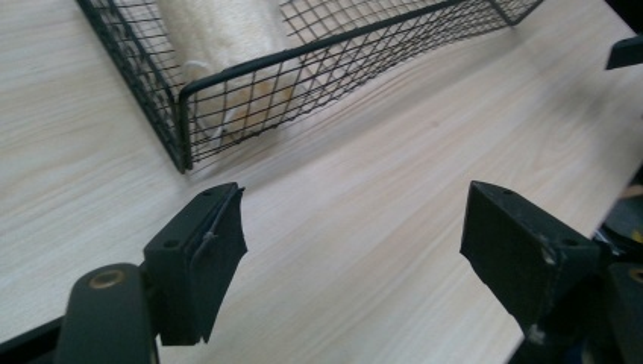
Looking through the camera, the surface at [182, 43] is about 0.158 meters away.
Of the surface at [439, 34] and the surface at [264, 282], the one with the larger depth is the surface at [439, 34].
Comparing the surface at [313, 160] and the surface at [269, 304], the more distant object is the surface at [313, 160].
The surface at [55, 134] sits 0.171 meters from the camera.
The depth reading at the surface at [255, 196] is 0.195 meters.
